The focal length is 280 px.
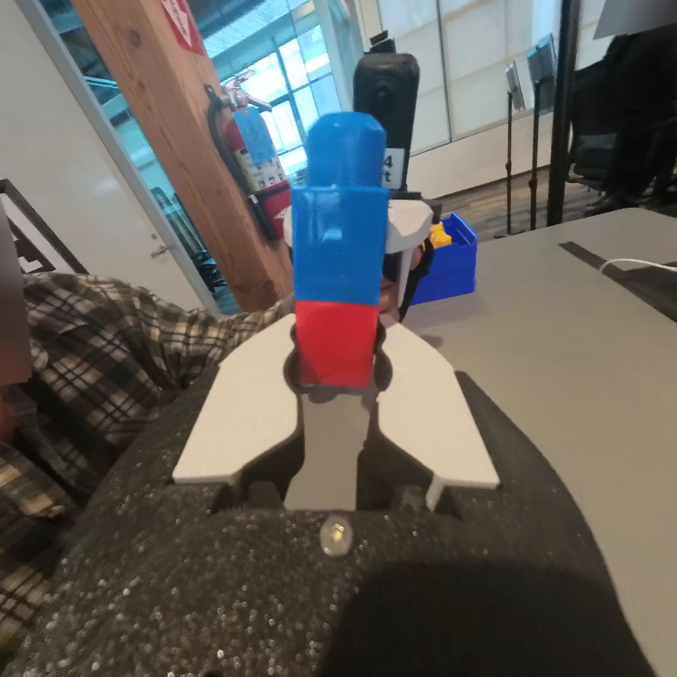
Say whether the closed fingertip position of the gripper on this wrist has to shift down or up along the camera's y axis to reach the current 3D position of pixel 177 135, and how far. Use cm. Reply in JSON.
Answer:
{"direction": "up", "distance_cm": 48.9}

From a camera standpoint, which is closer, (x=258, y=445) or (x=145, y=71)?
(x=258, y=445)

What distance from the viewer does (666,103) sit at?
1507 mm

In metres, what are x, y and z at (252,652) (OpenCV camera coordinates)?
(-0.011, 0.041, 0.038)

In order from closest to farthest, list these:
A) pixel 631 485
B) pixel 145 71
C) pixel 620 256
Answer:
pixel 631 485
pixel 620 256
pixel 145 71

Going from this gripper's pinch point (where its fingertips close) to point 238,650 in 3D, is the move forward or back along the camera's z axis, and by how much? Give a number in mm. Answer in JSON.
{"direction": "back", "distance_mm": 106}

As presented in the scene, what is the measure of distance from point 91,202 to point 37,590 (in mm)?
2166

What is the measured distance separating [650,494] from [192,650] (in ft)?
1.014

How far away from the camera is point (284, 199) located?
2.604 ft

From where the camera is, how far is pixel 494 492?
6.0 centimetres

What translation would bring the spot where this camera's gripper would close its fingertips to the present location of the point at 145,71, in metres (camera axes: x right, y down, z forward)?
(-0.434, -0.590, 0.494)

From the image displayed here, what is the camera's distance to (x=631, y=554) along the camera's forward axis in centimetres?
18.6

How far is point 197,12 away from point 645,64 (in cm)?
406.9

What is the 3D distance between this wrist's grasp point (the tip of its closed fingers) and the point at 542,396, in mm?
277

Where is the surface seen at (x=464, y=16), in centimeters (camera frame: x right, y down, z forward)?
(159.4, -406.2, 358.2)

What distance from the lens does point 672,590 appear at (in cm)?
16.9

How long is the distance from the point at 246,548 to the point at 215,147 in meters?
0.891

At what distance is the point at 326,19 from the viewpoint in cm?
319.7

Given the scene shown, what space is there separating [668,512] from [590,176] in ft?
8.355

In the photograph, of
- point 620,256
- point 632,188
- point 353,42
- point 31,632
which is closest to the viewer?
point 31,632

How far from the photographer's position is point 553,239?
0.592 meters

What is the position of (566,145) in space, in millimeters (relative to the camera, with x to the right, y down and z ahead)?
(796, -672, 990)

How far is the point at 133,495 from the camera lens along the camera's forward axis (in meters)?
0.058

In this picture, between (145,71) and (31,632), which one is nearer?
(31,632)

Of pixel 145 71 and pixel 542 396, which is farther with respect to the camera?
pixel 145 71

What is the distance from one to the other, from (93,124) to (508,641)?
273.1cm

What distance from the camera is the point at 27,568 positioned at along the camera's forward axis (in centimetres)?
25.6
